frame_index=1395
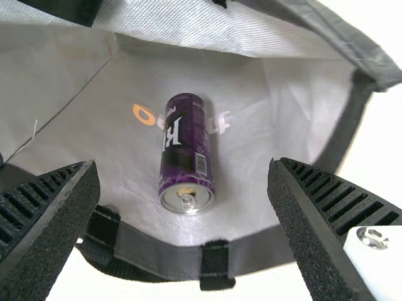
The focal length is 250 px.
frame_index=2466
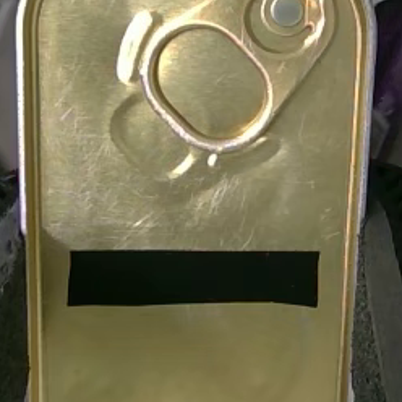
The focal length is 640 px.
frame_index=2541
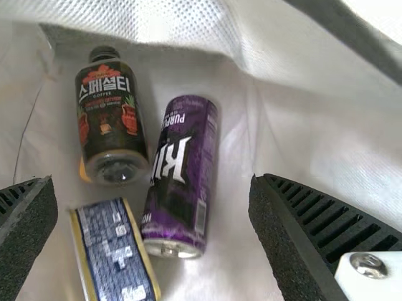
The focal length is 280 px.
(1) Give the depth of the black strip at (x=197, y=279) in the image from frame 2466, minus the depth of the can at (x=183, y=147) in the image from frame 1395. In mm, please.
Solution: -170
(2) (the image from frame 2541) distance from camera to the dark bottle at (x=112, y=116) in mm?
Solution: 263
